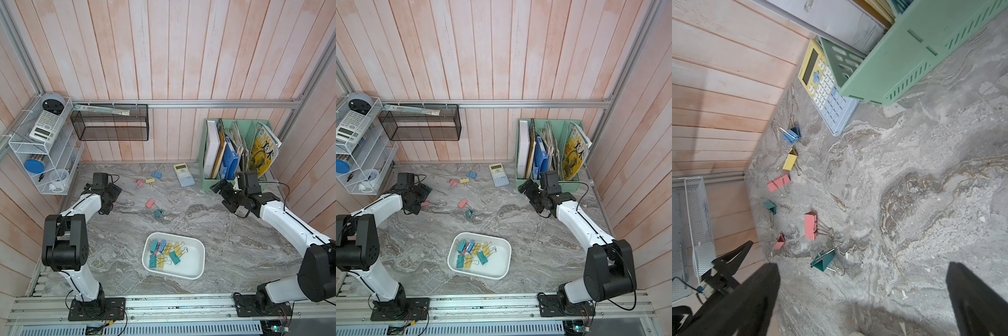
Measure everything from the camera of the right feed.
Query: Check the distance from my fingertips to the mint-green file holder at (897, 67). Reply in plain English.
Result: The mint-green file holder at (897, 67) is 176 millimetres away.
